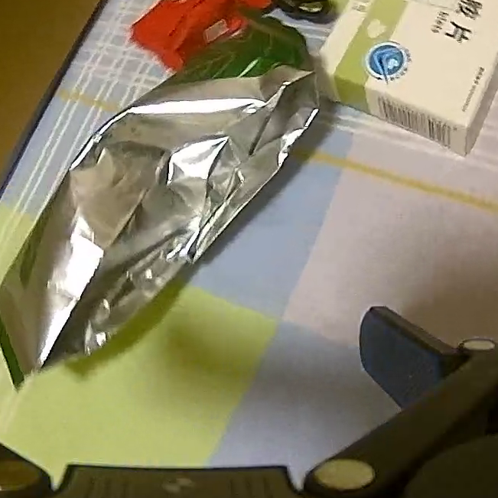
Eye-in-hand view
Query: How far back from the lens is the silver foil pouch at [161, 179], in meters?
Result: Somewhere near 0.226 m.
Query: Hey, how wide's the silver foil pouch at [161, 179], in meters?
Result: 0.065 m, roughly.
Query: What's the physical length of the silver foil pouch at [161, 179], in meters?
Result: It measures roughly 0.179 m.
